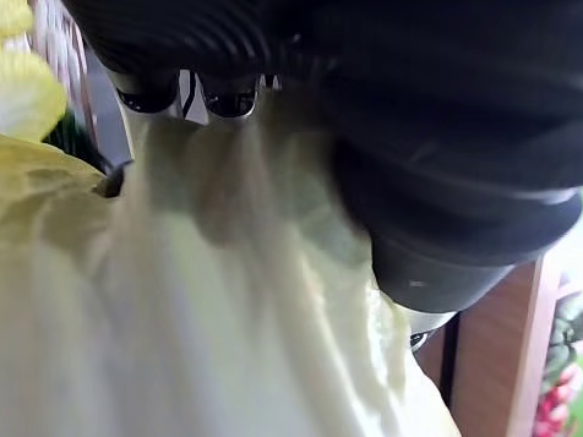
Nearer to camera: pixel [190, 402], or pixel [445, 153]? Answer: pixel [445, 153]
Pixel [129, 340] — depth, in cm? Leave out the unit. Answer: 9.1
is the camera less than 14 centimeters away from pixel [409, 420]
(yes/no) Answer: Yes
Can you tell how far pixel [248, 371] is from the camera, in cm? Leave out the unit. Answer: 8.5
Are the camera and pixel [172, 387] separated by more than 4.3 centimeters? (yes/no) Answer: Yes
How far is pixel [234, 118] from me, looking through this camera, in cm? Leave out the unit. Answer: 10.9
